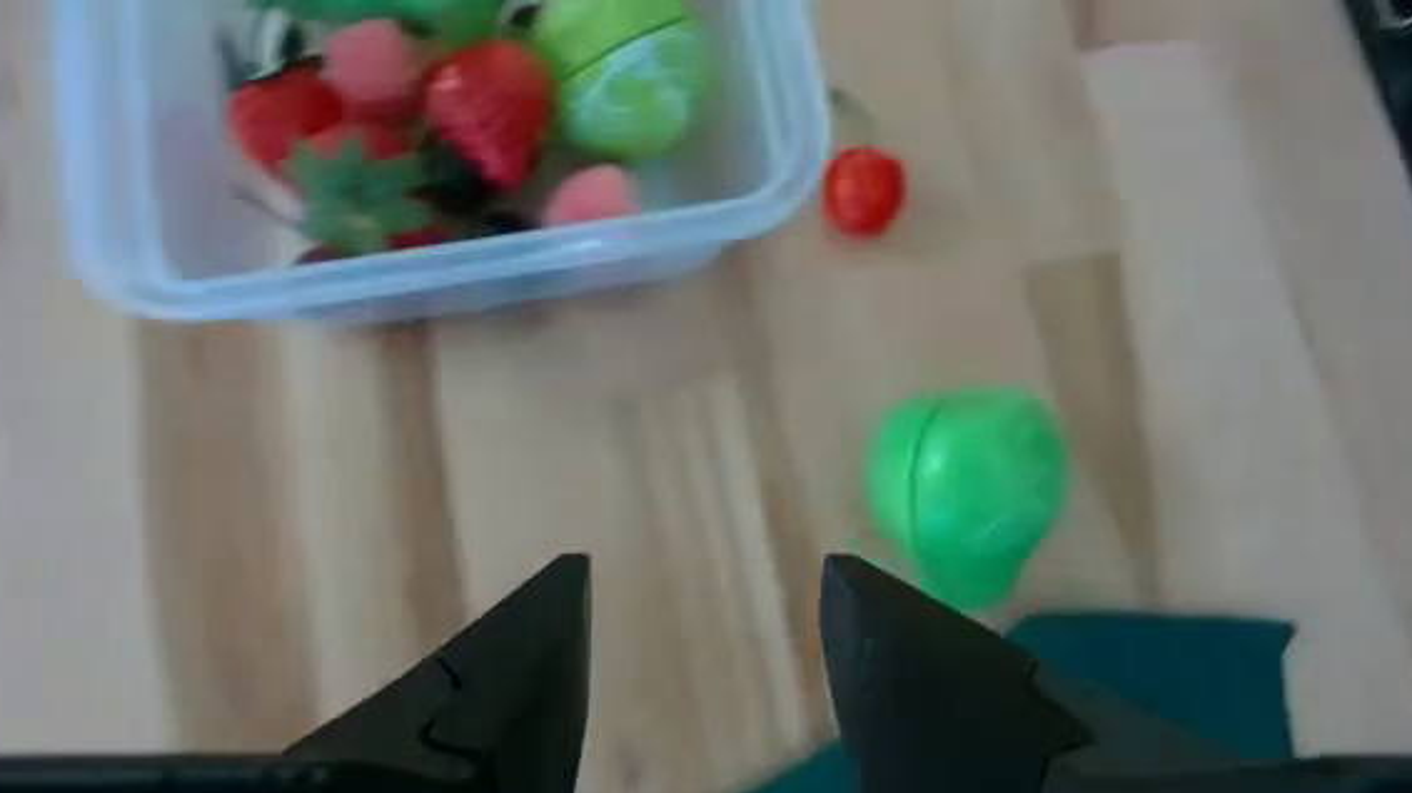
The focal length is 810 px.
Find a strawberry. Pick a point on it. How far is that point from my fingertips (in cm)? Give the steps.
Where the fingertips would meet: at (723, 598), depth: about 11.0 cm
Strawberry: at (288, 103), depth: about 23.3 cm
Forward = object depth - fingertip depth = 23.3 - 11.0 = 12.3 cm
Right of the fingertips: about -11.5 cm
Down from the fingertips: about -12.2 cm
Straight-line distance = sqrt(forward^2 + right^2 + down^2) = sqrt(12.3^2 + (-11.5)^2 + (-12.2)^2) = 20.8 cm
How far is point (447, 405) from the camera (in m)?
0.238
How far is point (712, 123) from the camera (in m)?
0.242
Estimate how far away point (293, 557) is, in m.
0.231
